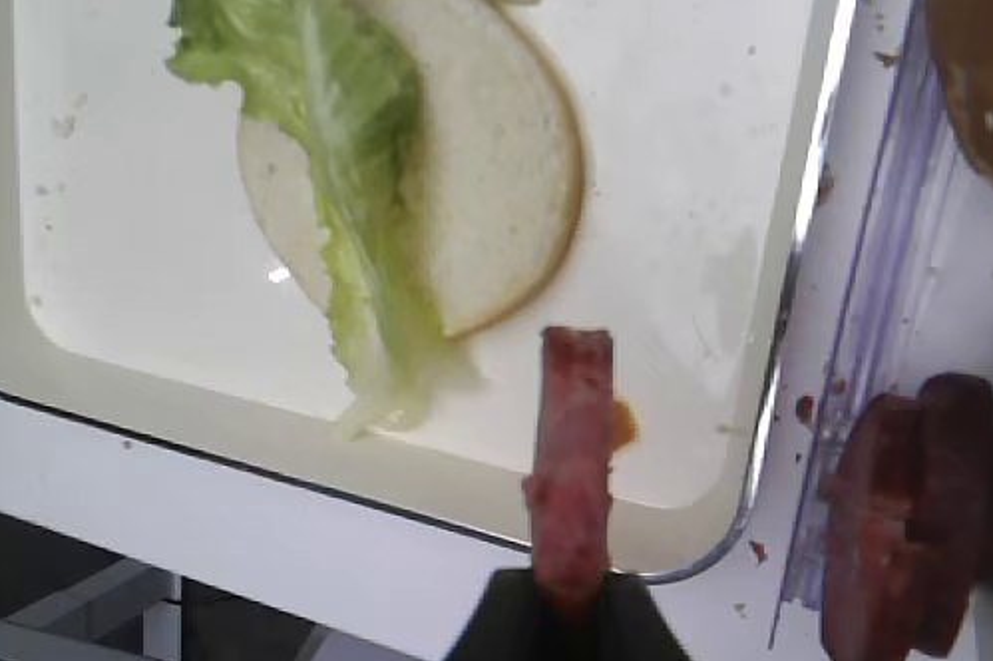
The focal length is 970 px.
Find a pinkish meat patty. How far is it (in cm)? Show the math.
Location: (576, 454)
Edge pixels: (564, 612), (573, 331)
Size in the image = √((573 - 564)² + (612 - 331)²) = 281 px
True size ≈ 3.6 cm
Distance = focal length · true size / size in the image = 970 · 3.6 / 281 = 12.4 cm
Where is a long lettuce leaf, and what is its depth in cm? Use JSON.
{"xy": [327, 122], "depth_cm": 21.8}
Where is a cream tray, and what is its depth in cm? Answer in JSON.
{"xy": [717, 494], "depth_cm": 25.1}
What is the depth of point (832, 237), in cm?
23.0
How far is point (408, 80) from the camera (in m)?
0.231
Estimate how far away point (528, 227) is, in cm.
23.9
